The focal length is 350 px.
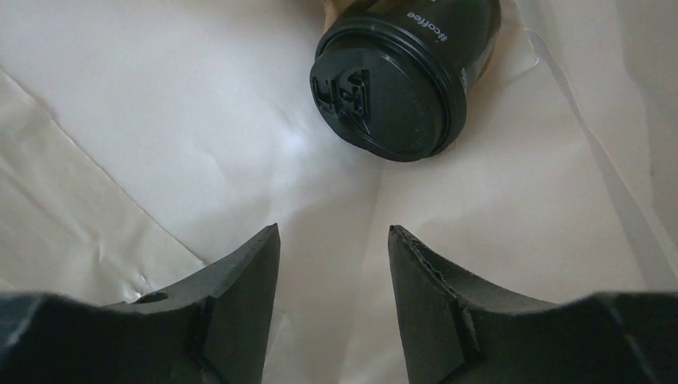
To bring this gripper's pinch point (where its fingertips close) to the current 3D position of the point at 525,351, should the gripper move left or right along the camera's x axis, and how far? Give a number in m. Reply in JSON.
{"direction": "right", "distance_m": 0.028}

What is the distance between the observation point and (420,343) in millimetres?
96

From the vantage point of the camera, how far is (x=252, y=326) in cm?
10.3

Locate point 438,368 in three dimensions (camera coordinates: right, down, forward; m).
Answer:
(0.023, 0.040, 0.079)

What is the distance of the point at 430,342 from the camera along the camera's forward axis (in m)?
0.086

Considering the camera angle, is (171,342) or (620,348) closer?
(620,348)

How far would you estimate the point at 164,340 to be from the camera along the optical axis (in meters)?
0.052

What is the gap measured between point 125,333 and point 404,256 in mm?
87

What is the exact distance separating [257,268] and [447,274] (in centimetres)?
5.7

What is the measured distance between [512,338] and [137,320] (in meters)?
0.052

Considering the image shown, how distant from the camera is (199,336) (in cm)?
6.4

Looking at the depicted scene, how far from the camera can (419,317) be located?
9.7cm

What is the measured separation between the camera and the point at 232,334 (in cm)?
8.3

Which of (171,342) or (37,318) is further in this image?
(171,342)

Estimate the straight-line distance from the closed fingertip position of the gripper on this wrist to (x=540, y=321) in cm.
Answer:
11.0

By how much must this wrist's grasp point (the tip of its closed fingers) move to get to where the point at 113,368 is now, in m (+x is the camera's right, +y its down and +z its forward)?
(-0.028, 0.006, -0.104)

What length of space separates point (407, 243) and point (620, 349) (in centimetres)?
8.5

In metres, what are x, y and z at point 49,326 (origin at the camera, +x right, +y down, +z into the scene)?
(-0.030, 0.014, 0.035)

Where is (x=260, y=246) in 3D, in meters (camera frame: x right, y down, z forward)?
(-0.026, 0.018, 0.115)

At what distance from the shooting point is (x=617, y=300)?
1.33 inches

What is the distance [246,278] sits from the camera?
0.096 m

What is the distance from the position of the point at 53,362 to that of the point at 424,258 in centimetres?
8.8
